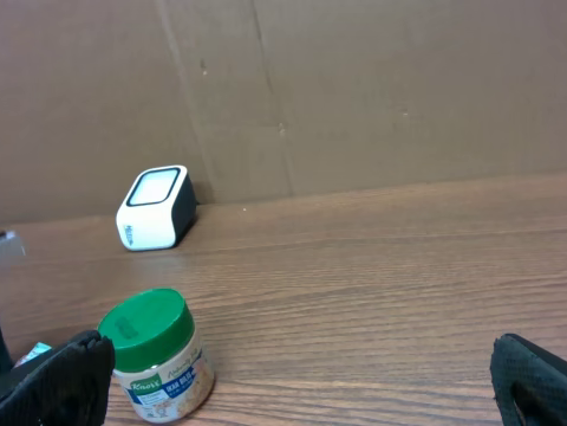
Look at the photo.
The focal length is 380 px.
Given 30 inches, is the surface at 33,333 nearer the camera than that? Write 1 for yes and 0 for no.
1
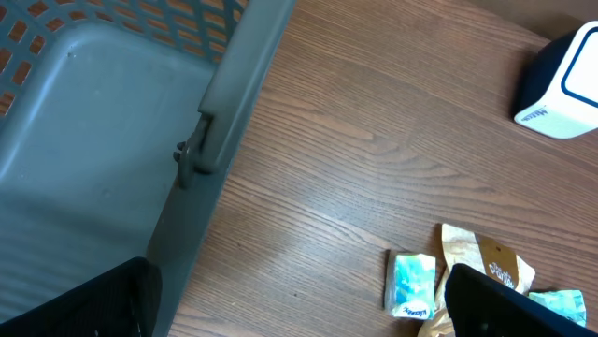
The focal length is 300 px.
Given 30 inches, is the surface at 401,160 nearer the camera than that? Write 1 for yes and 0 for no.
1
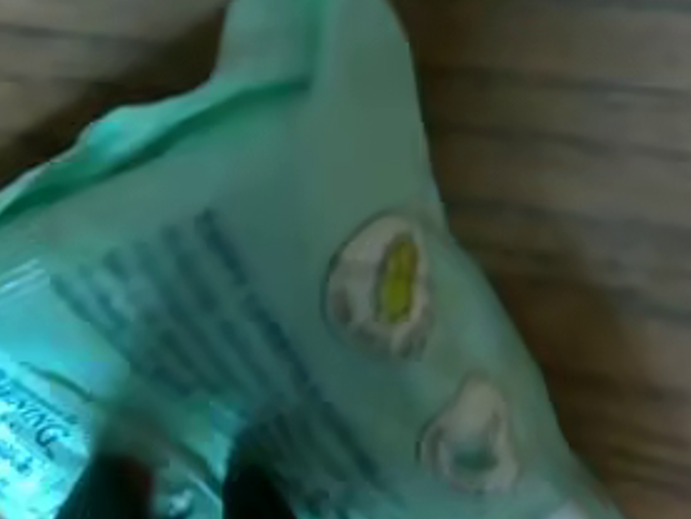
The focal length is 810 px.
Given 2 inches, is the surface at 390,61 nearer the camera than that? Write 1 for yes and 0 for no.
0
